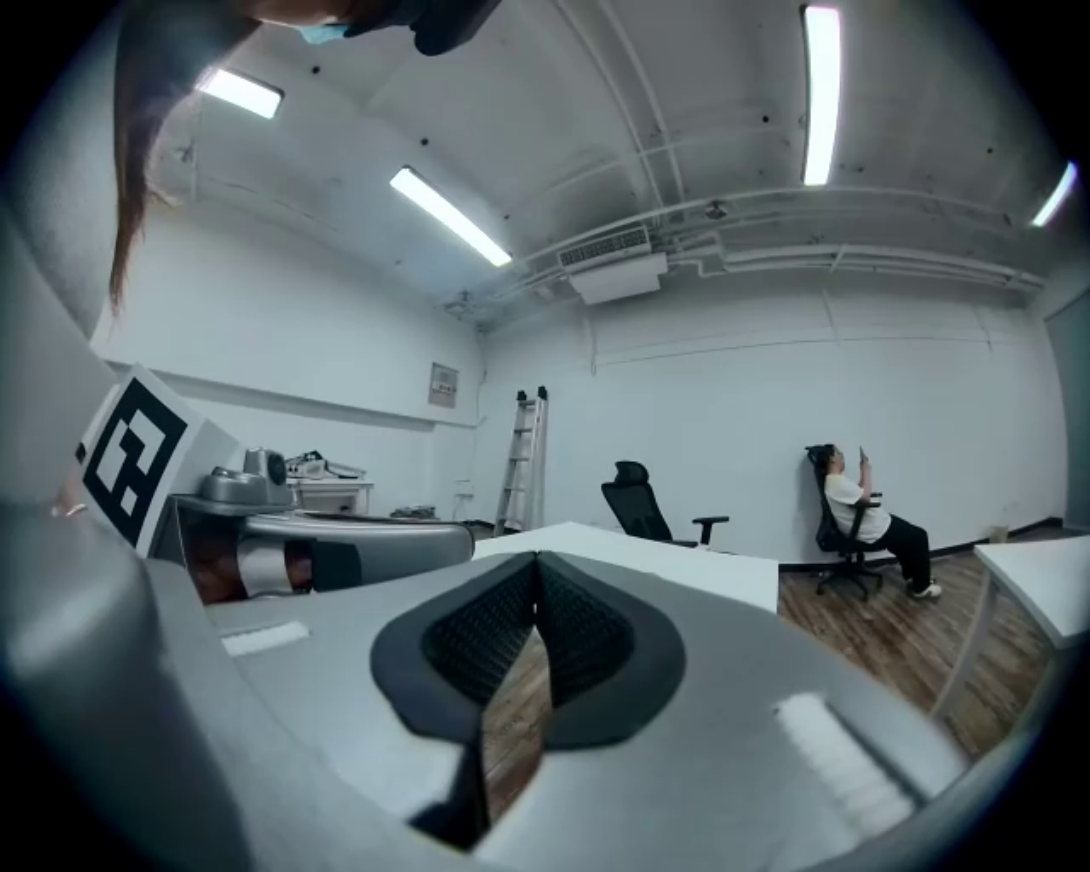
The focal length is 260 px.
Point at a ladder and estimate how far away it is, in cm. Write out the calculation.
Location: (520, 477)
Endpoints: (513, 523), (535, 397)
Apparent size = sqrt((535 - 513)**2 + (523 - 397)**2) = 128 px
True size ~ 150.2 cm
Distance = focal length * true size / apparent size = 260 * 150.2 / 128 = 305.1 cm
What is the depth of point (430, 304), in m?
2.966
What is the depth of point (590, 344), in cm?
282.8
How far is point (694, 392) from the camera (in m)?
2.186
